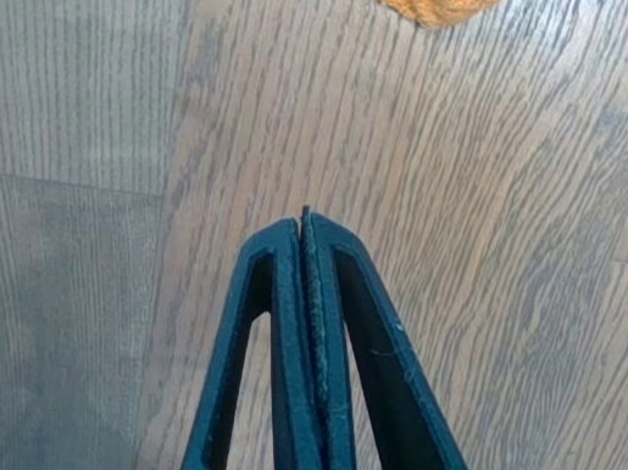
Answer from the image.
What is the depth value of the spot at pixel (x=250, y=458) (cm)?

About 48.2 centimetres from the camera.

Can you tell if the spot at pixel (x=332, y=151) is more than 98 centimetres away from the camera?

nope

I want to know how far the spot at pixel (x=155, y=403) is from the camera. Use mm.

Estimated at 468 millimetres.

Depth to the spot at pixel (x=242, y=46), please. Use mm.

That's 405 millimetres.

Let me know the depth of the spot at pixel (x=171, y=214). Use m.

I'd say 0.430 metres.

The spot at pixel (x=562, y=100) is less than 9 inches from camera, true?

nope

